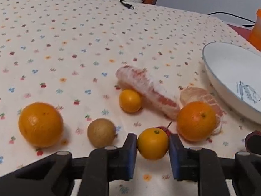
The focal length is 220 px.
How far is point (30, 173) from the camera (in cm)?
7.6
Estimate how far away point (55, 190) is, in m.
0.068
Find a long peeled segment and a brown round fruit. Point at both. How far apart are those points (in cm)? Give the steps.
Long peeled segment: at (147, 94), depth ≈ 22.4 cm
Brown round fruit: at (101, 132), depth ≈ 17.8 cm
Difference in the image plane ≈ 4.9 cm
Depth difference = 22.4 − 17.8 = 4.6 cm
Distance = √(difference in the image plane² + depth difference²) = √(4.9² + 4.6²) = 6.7 cm
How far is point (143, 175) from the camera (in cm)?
18.1
